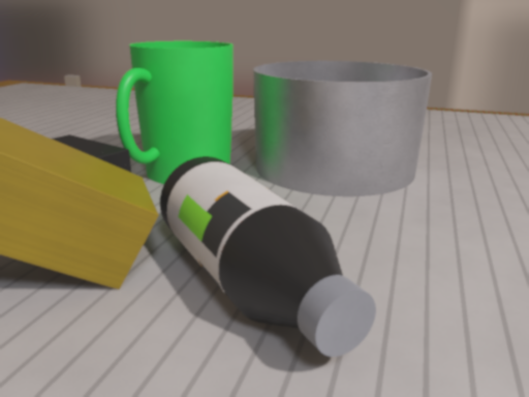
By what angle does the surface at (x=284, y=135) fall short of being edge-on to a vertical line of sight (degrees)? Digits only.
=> 2
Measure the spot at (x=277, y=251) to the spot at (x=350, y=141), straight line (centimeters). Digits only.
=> 19.6
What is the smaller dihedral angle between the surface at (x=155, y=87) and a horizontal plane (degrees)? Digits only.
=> 88
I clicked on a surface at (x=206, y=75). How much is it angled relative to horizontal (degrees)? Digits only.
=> 89
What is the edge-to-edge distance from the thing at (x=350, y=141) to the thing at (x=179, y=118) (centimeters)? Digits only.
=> 1.8
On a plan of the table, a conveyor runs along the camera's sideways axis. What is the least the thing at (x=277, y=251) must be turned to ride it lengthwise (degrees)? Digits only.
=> 61
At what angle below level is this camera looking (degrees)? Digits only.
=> 22
